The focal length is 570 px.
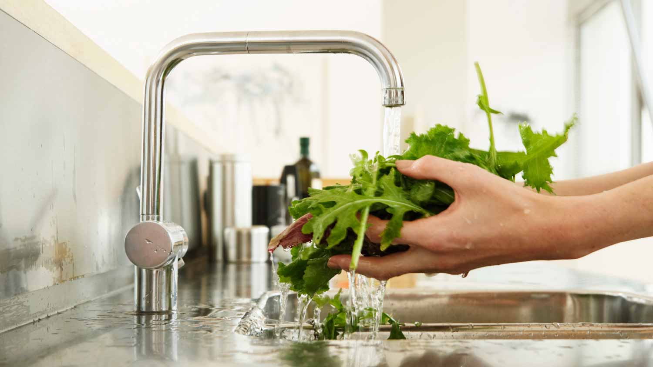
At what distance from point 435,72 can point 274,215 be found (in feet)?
8.22

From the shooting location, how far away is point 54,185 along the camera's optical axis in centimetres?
68

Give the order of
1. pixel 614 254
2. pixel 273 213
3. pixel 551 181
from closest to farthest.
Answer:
pixel 551 181 < pixel 273 213 < pixel 614 254

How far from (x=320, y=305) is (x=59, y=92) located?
1.35 ft

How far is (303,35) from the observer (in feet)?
2.11

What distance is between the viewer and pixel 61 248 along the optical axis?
0.70 m

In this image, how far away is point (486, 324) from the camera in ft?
2.80

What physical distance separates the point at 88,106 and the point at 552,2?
13.0 ft

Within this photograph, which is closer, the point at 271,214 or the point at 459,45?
the point at 271,214

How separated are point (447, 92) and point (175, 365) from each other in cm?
391

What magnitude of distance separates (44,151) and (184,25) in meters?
4.03

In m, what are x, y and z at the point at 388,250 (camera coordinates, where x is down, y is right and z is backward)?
(0.06, 0.06, -0.53)

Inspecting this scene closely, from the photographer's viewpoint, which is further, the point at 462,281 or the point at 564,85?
the point at 564,85

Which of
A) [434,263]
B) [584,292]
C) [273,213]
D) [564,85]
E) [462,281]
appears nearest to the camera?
[434,263]

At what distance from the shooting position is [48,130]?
0.67 m

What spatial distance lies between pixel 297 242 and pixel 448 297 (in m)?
0.58

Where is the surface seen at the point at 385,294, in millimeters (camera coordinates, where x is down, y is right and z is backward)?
(197, 105, -1021)

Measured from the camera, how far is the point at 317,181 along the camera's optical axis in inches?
91.4

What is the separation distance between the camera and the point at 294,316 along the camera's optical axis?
96cm

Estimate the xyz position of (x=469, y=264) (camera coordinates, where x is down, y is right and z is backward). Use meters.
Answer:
(0.07, 0.12, -0.49)

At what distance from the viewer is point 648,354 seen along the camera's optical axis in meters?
0.46

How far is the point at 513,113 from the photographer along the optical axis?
4.07m

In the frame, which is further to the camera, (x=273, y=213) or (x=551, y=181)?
(x=273, y=213)
